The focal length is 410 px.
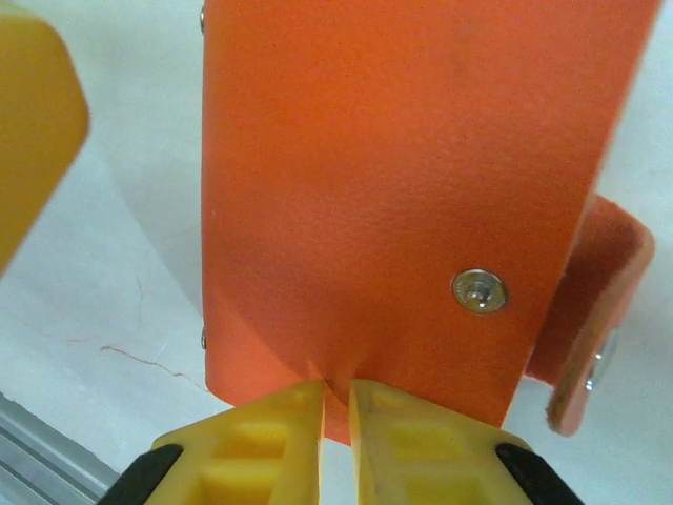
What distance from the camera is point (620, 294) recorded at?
2.88 inches

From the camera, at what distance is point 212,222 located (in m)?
0.090

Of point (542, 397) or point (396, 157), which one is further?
point (542, 397)

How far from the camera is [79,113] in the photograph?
5.6 cm

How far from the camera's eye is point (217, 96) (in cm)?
7.9

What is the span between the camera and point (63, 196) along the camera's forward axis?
134 millimetres

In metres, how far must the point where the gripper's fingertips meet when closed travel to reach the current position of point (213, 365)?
0.035

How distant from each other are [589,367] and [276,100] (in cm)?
7.9

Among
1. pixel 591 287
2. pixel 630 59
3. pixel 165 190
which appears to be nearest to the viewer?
pixel 630 59

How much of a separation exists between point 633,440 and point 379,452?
0.059 meters

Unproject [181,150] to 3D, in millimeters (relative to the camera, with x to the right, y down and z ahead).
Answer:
(-40, -27, 108)

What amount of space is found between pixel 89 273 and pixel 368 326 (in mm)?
109

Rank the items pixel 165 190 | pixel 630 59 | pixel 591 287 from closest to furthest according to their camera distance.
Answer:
pixel 630 59 < pixel 591 287 < pixel 165 190

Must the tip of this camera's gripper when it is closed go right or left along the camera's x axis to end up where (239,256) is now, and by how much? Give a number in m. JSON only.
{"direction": "left", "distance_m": 0.022}

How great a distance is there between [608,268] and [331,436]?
0.068 metres

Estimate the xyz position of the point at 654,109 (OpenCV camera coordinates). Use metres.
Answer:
(0.051, -0.023, 0.066)

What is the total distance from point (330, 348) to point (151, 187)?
0.070 metres

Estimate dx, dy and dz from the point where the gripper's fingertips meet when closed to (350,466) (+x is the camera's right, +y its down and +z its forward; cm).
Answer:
(0.3, 2.8, 2.5)

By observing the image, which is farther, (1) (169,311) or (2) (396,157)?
(1) (169,311)

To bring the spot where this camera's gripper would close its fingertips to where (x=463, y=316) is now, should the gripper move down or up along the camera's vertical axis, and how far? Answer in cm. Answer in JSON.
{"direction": "up", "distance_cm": 2.2}

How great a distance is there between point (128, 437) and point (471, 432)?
150 mm

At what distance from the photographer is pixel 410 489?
5.7 cm

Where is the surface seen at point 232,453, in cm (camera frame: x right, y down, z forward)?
(-1.8, 3.5, 7.1)

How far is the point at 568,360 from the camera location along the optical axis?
0.260ft

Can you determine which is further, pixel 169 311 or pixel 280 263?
pixel 169 311

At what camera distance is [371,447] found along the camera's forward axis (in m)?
0.064

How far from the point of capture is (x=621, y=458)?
85 mm
